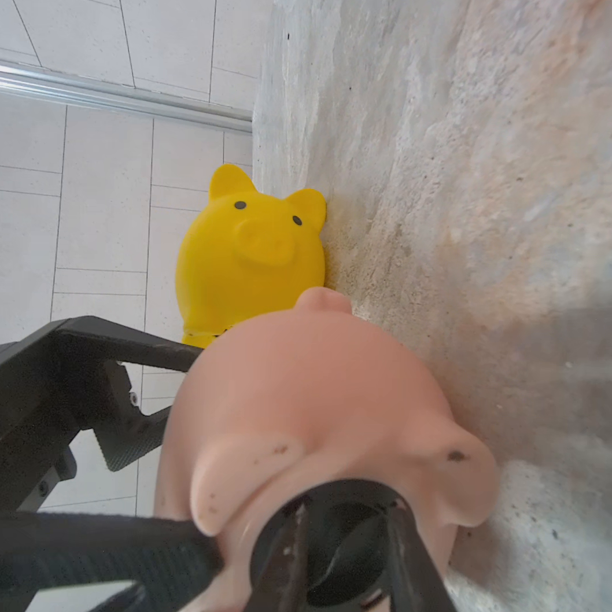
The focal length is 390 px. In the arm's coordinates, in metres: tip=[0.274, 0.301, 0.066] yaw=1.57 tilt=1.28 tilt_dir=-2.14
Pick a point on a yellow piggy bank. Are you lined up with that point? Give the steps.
Yellow piggy bank: at (250, 250)
Going straight down, the gripper lands at: (349, 526)
Offset right in the image ~ -0.148 m
Offset up in the image ~ 0.091 m
Image right, in the arm's axes = (cos(yaw), sin(yaw)) = (cos(1.57), sin(1.57)) = (0.001, 1.000)
Image up, in the arm's axes = (-sin(yaw), cos(yaw)) = (-1.000, 0.001)
Move = offset right * image right + offset up * image up = -0.148 * (0.001, 1.000) + 0.091 * (-1.000, 0.001) = (-0.091, -0.148) m
Goal = tip + move = (0.274, 0.301) + (-0.091, -0.148) = (0.183, 0.153) m
Length of the move = sqrt((-0.091)**2 + (-0.148)**2) = 0.174 m
Lined up (within 0.02 m)? 0.174 >= 0.02, so no
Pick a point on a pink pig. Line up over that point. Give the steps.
Pink pig: at (308, 404)
Going straight down, the gripper lands at: (349, 526)
Offset right in the image ~ -0.003 m
Offset up in the image ~ 0.027 m
Image right, in the arm's axes = (cos(yaw), sin(yaw)) = (cos(1.57), sin(1.57)) = (0.001, 1.000)
Image up, in the arm's axes = (-sin(yaw), cos(yaw)) = (-1.000, 0.001)
Move = offset right * image right + offset up * image up = -0.003 * (0.001, 1.000) + 0.027 * (-1.000, 0.001) = (-0.027, -0.003) m
Goal = tip + move = (0.274, 0.301) + (-0.027, -0.003) = (0.247, 0.298) m
Length of the move = sqrt((-0.027)**2 + (-0.003)**2) = 0.027 m
Lined up already (within 0.02 m)? 0.027 >= 0.02, so no
